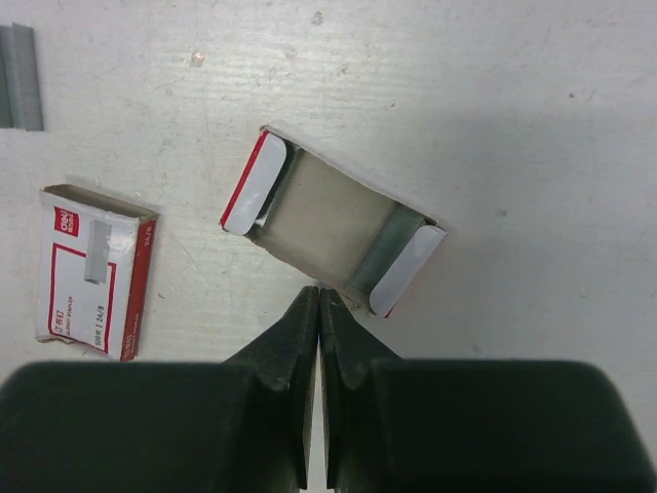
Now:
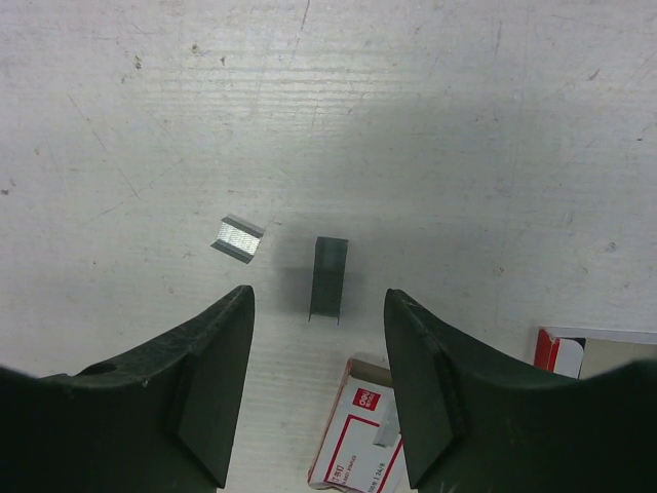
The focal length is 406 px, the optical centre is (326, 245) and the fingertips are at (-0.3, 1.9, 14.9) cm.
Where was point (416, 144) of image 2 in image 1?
out of view
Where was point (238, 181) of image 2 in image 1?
out of view
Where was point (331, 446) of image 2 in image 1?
[46, 286]
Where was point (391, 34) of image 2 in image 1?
out of view
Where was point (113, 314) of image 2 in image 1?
out of view
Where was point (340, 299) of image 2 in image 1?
[39, 107]
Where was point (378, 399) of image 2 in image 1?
[78, 220]
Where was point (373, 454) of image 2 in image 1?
[88, 294]
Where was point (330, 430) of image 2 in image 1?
[41, 266]
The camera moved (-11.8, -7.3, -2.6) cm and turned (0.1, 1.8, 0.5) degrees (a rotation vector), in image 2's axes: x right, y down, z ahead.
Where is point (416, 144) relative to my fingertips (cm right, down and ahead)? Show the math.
Match in image 1: out of view, so can't triangulate
Estimated depth ≈ 15.2 cm
Right of the camera = (x − centre x) × depth / focal length = (416 − 326) × 15.2 / 406 = 3.4 cm
Down from the camera = (y − centre y) × depth / focal length = (144 − 245) × 15.2 / 406 = -3.8 cm
From the fingertips = (right, down, depth) − fingertips = (3.4, -3.8, 15.2) − (-0.3, 1.9, 14.9) = (3.7, -5.7, 0.3) cm
Between the fingers? no
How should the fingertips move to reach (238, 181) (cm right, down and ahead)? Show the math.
Match in image 1: out of view, so can't triangulate
Estimated depth ≈ 16.3 cm
Right of the camera = (x − centre x) × depth / focal length = (238 − 326) × 16.3 / 406 = -3.5 cm
Down from the camera = (y − centre y) × depth / focal length = (181 − 245) × 16.3 / 406 = -2.6 cm
From the fingertips = (right, down, depth) − fingertips = (-3.5, -2.6, 16.3) − (-0.3, 1.9, 14.9) = (-3.2, -4.5, 1.4) cm
Between the fingers? no
